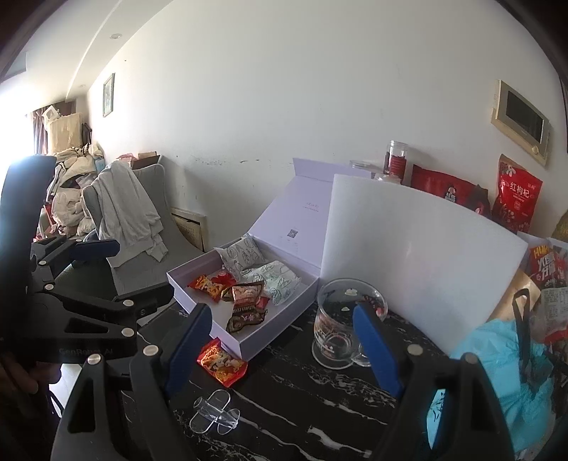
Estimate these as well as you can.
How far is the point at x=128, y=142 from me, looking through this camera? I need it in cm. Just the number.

115.9

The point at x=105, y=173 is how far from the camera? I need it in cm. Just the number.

67.6

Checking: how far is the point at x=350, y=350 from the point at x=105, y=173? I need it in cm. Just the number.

105.4

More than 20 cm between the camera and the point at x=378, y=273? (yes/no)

Yes.

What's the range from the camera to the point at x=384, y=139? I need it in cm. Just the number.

50.2

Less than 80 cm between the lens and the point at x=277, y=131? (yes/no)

Yes.

